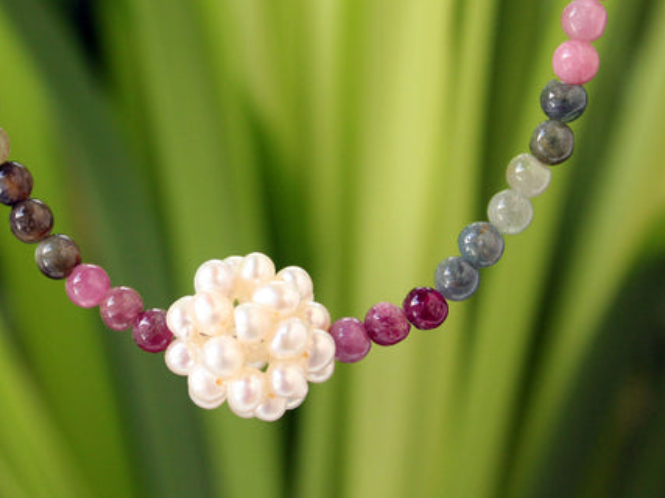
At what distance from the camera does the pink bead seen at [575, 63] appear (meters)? 0.122 meters
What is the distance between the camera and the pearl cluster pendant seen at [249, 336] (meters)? 0.116 meters
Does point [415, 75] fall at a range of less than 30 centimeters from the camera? Yep
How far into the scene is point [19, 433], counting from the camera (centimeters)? 15.3 centimeters
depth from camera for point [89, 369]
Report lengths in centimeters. 15.7 centimeters
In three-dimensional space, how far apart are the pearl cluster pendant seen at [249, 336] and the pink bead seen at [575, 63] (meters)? 0.041 meters
